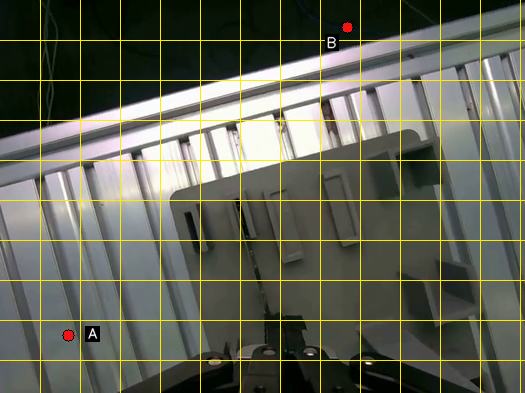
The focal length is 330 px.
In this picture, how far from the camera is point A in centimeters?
25.7
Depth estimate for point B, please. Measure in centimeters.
111.9
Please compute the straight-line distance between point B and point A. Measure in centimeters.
118.9
